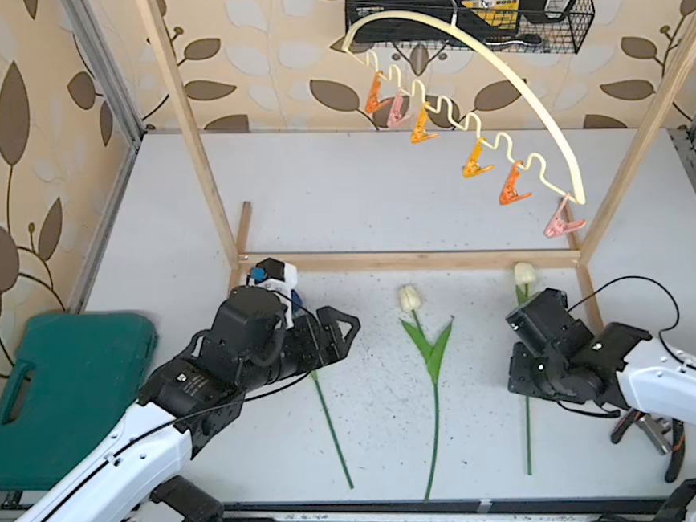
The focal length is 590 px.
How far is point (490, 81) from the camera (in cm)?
117.1
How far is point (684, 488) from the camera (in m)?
0.69
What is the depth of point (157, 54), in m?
0.65
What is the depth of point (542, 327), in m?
0.69
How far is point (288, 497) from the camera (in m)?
0.81
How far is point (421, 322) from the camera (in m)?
0.96
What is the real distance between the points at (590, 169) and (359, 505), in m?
0.57
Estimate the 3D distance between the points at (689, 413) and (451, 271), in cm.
50.7
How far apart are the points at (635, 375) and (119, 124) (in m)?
1.06
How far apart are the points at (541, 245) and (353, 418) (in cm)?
45.3
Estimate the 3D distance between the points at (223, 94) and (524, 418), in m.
0.81
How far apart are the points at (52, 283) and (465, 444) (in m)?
0.71
